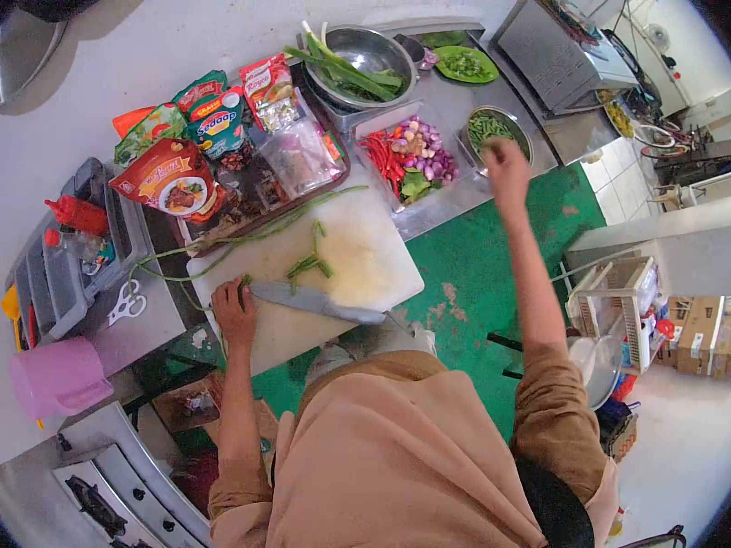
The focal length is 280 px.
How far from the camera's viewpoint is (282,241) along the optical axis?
1.827 ft

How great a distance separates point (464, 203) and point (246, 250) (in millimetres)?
508

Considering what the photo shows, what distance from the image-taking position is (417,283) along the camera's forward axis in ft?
1.895

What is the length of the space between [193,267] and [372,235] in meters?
0.390

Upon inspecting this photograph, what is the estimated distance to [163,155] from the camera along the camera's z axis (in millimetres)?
318

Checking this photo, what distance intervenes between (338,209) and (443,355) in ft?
3.881

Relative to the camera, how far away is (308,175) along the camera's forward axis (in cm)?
55.3

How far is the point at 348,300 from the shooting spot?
1.820ft

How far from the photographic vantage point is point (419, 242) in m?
1.423

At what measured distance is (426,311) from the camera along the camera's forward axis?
1.428 meters

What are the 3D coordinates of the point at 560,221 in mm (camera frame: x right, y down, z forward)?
(1266, -340, 1485)

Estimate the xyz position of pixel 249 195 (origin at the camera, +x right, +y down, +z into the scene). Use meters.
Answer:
(-0.249, -0.170, 0.553)

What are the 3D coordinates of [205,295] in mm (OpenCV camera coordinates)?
(-337, 45, 526)

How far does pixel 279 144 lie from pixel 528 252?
52.7 cm

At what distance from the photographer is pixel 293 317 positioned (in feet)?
1.762

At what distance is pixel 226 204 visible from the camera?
1.790 ft
